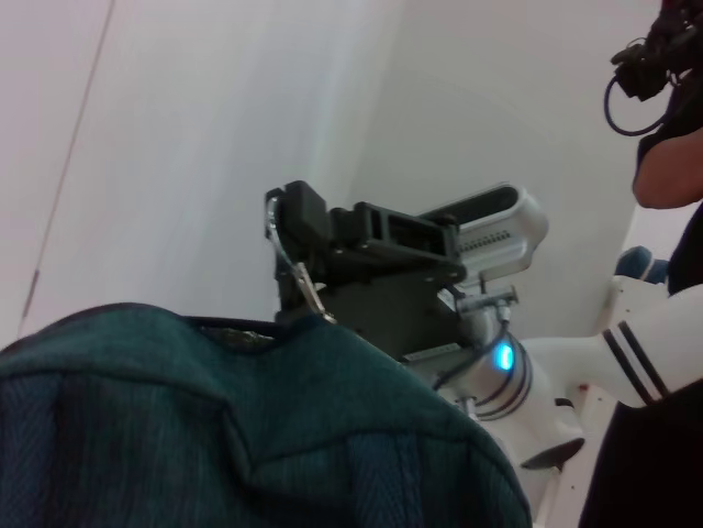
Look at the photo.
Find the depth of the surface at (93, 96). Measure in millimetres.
~558 millimetres.
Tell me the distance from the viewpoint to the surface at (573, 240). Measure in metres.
~1.41 metres.
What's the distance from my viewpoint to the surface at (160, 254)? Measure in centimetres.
~75 centimetres.
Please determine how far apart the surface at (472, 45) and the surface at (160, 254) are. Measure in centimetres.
~92 centimetres.
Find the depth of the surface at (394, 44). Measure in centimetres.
~140 centimetres.
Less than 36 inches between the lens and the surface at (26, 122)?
Yes.
